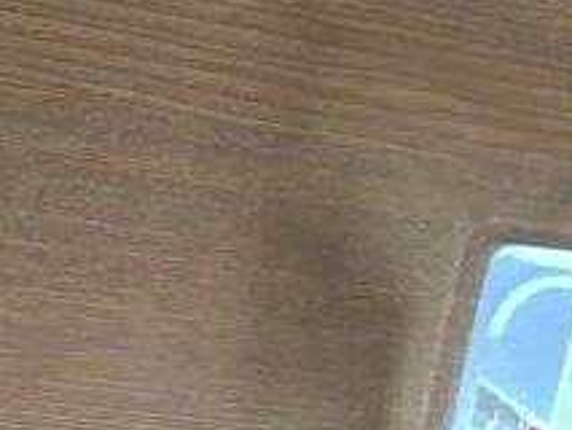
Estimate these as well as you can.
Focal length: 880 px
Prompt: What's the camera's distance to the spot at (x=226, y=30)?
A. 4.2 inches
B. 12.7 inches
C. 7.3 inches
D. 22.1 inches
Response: B. 12.7 inches

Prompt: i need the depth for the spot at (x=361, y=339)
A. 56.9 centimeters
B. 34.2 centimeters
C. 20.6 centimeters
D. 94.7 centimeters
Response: B. 34.2 centimeters

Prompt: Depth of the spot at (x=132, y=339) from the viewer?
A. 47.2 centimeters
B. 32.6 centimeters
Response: B. 32.6 centimeters

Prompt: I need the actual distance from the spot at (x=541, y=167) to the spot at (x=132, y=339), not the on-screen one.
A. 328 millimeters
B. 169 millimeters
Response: B. 169 millimeters

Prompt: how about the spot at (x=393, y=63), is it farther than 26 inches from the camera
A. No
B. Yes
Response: A. No

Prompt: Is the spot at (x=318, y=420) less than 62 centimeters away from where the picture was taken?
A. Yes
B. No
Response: A. Yes

